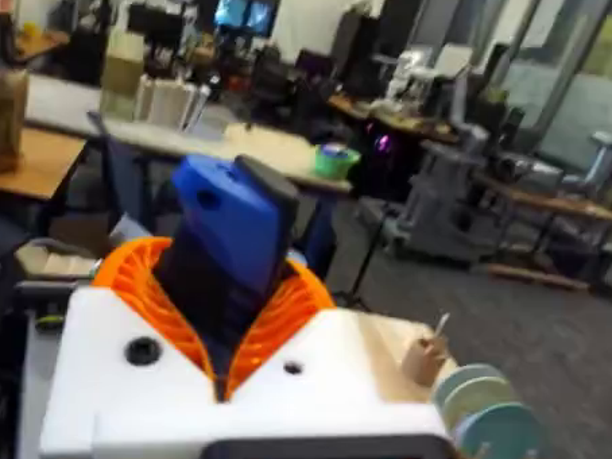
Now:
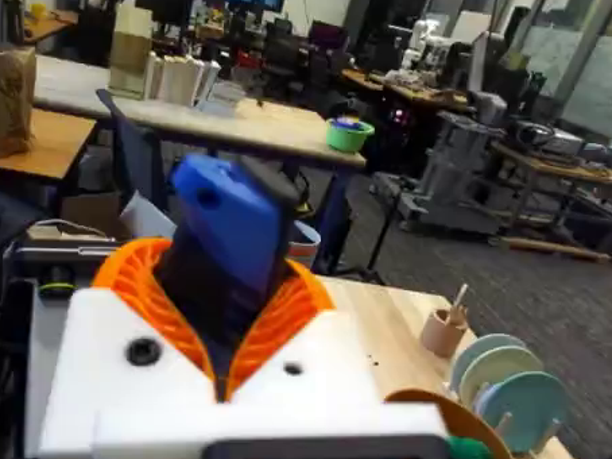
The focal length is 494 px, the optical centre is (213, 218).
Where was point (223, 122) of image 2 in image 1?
[211, 145]
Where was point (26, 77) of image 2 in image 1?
[18, 98]
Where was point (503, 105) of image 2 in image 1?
[484, 137]
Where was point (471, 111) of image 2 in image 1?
[453, 141]
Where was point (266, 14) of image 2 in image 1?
[255, 41]
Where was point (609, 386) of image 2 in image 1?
[587, 415]
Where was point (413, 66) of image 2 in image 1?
[397, 96]
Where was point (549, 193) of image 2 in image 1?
[529, 223]
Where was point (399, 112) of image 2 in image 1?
[384, 140]
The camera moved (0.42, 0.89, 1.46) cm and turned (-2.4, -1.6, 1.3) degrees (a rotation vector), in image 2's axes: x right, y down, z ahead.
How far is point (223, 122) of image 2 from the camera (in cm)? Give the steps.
Same point in image 1: (211, 145)
Lens distortion: small
With the camera's turn undone = (211, 145) rotated by (2.4, 1.6, -1.3) degrees = (223, 124)
Disparity in y = 124 - 122 = 2 px, too small to triangulate
Depth by eye ≈ 230.7 cm
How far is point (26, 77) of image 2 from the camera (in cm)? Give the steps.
Same point in image 1: (18, 98)
Lens distortion: small
With the camera's turn undone = (18, 98) rotated by (2.4, 1.6, -1.3) degrees = (29, 82)
Disparity in y = 82 - 77 = 5 px, too small to triangulate
Depth by eye ≈ 138.1 cm
